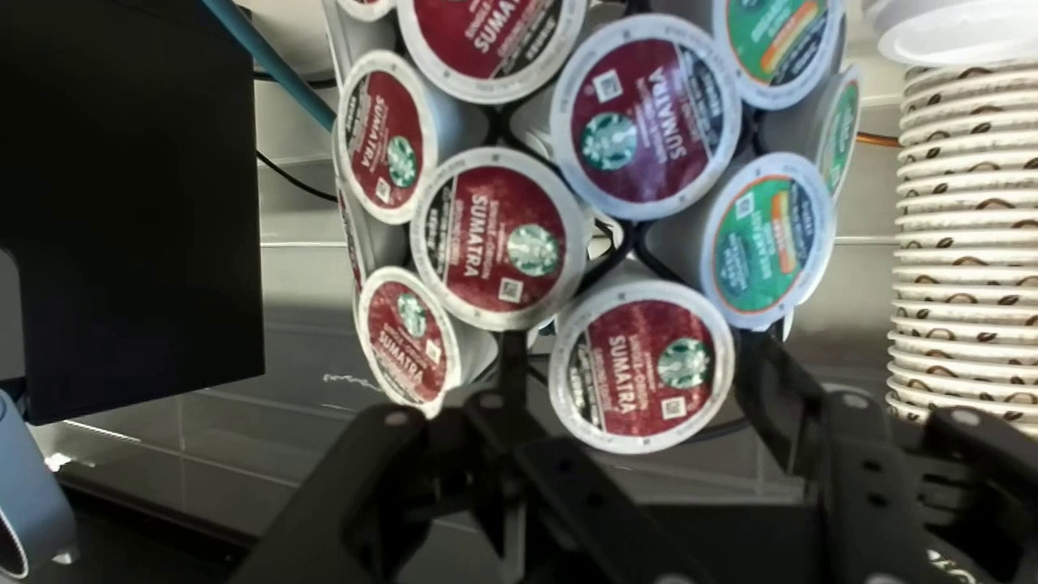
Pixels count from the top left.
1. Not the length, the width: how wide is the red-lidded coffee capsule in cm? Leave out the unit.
5.0
